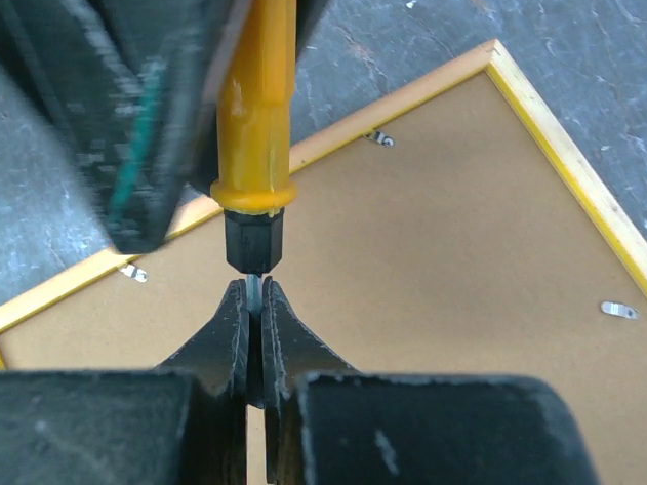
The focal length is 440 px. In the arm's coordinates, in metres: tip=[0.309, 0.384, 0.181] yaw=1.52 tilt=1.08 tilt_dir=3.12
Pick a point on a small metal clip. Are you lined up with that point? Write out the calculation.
Small metal clip: at (610, 308)
Going straight down, the gripper lands at: (257, 290)
Gap right in the image: about 0.224 m
Gap up in the image: about -0.001 m
Image right, in the arm's axes = (cos(yaw), sin(yaw)) = (cos(1.52), sin(1.52)) = (0.051, 0.999)
Image up, in the arm's axes = (-sin(yaw), cos(yaw)) = (-0.999, 0.051)
Move = gap right * image right + gap up * image up = 0.224 * (0.051, 0.999) + (-0.001) * (-0.999, 0.051) = (0.012, 0.224) m
New position = tip + move = (0.309, 0.384) + (0.012, 0.224) = (0.321, 0.608) m
Length of the move = sqrt(0.012^2 + 0.224^2) = 0.224 m
Lined up (within 0.02 m)? 0.224 >= 0.02, so no
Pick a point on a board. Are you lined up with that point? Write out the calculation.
Board: at (450, 270)
Going straight down, the gripper lands at: (257, 290)
Gap right in the image: about 0.123 m
Gap up in the image: about 0.025 m
Image right, in the arm's axes = (cos(yaw), sin(yaw)) = (cos(1.52), sin(1.52)) = (0.051, 0.999)
Image up, in the arm's axes = (-sin(yaw), cos(yaw)) = (-0.999, 0.051)
Move = gap right * image right + gap up * image up = 0.123 * (0.051, 0.999) + 0.025 * (-0.999, 0.051) = (-0.019, 0.124) m
New position = tip + move = (0.309, 0.384) + (-0.019, 0.124) = (0.290, 0.508) m
Length of the move = sqrt((-0.019)^2 + 0.124^2) = 0.125 m
Lined up (within 0.02 m)? 0.125 >= 0.02, so no
